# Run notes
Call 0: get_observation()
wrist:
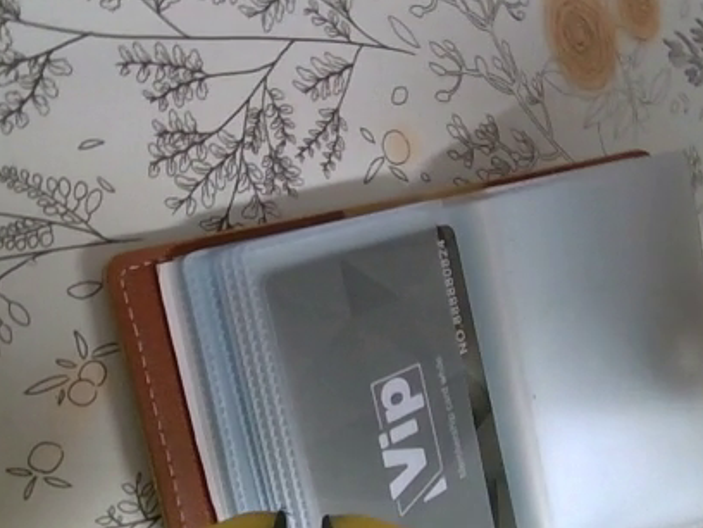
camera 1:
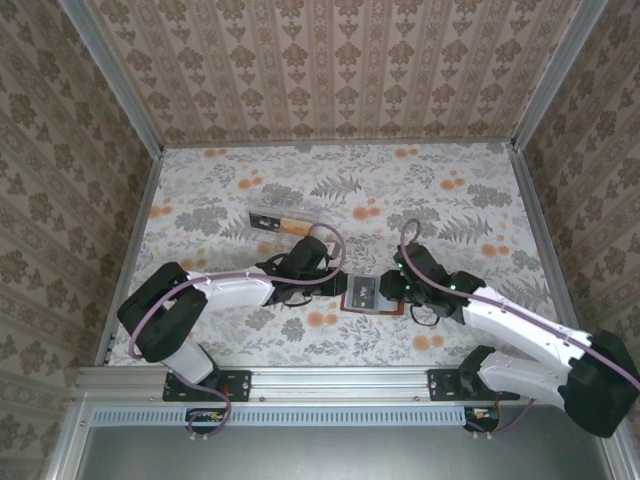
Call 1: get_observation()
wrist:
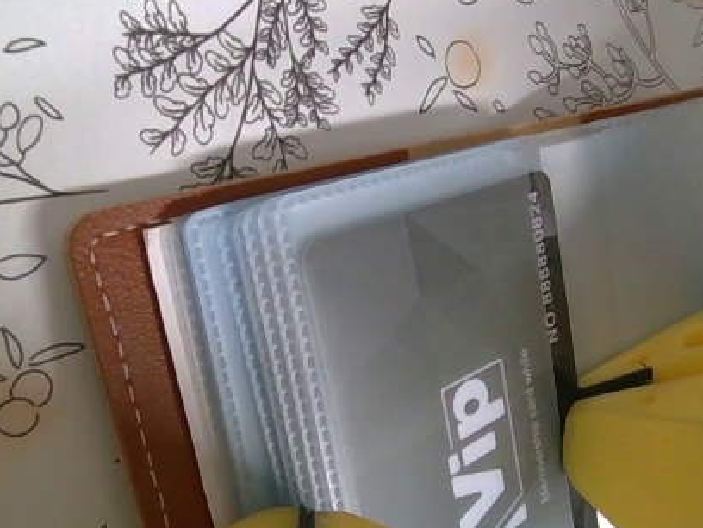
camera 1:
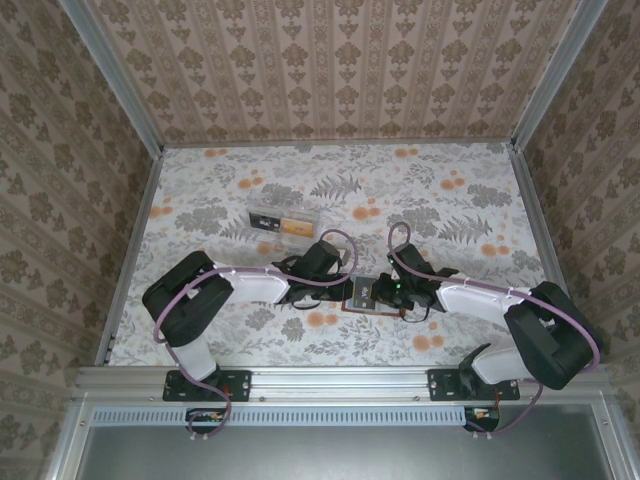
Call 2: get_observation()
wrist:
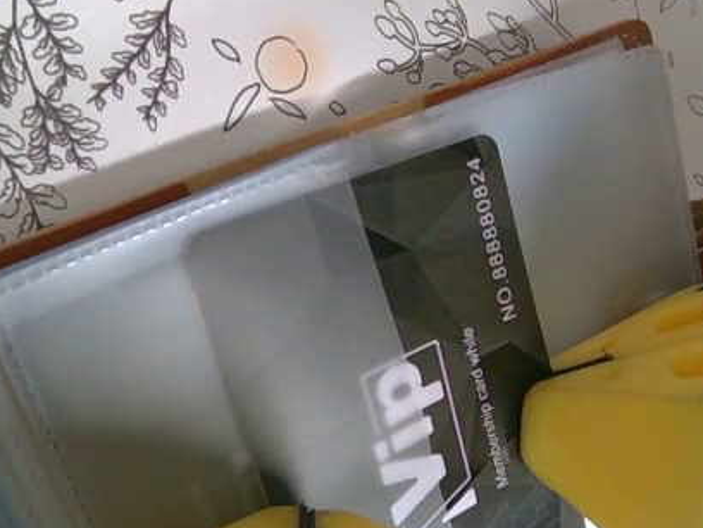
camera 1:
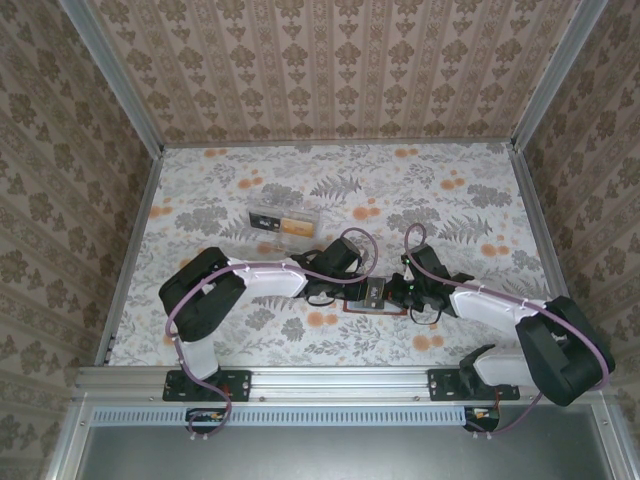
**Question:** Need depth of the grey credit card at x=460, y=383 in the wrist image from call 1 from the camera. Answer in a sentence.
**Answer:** The camera sees the grey credit card at x=460, y=383 in the wrist image from call 1 at a depth of 10.6 centimetres.

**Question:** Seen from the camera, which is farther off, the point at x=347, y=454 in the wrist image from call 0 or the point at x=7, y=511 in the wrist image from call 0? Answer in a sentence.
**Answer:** When the point at x=347, y=454 in the wrist image from call 0 and the point at x=7, y=511 in the wrist image from call 0 are compared by camera distance, the farther is the point at x=347, y=454 in the wrist image from call 0.

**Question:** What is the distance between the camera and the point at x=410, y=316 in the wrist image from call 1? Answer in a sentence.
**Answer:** The z-distance from the camera to the point at x=410, y=316 in the wrist image from call 1 is 9.9 centimetres.

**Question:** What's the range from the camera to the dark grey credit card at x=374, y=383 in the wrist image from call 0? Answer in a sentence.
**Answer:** The depth at the dark grey credit card at x=374, y=383 in the wrist image from call 0 is 14.2 centimetres.

